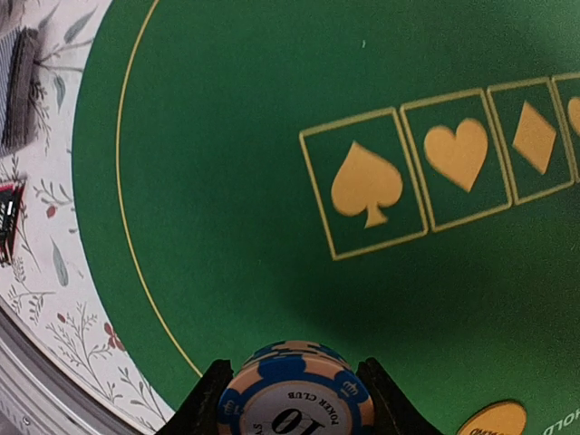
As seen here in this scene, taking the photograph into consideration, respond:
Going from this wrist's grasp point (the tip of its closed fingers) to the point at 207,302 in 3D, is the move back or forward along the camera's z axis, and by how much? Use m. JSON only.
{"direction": "forward", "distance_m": 0.045}

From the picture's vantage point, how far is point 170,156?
0.135 meters

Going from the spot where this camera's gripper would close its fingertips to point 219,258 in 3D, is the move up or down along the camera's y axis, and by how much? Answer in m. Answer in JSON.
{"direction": "up", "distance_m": 0.033}

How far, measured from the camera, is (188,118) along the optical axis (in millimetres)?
133

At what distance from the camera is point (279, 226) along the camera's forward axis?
0.131m

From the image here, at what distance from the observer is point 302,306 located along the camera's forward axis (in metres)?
0.133

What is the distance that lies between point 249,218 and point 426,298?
0.086 meters

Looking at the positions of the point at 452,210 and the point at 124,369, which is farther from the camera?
the point at 124,369

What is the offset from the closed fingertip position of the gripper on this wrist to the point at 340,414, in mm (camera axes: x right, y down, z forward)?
(11, -4, -29)

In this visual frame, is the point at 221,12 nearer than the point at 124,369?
Yes

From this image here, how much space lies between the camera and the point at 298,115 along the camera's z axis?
0.415 feet

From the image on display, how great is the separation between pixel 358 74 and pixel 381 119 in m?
0.022

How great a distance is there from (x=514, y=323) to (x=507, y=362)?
0.078 feet

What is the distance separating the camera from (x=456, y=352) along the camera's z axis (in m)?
0.126

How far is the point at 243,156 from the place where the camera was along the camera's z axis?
5.15 inches

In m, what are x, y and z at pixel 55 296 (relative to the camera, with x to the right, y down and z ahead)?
(-0.152, 0.052, 0.155)

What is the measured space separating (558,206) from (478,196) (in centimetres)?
5.0

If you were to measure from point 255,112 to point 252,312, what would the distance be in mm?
89

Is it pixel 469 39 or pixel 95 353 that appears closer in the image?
pixel 469 39

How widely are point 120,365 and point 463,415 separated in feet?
0.660

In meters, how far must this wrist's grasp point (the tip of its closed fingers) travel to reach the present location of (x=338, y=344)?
0.044

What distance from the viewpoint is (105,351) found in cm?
15.3

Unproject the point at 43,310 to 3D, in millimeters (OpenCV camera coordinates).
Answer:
(-171, 65, 158)

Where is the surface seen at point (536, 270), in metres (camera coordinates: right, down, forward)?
(0.121, 0.027, 0.118)

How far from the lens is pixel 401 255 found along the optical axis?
12.6 centimetres
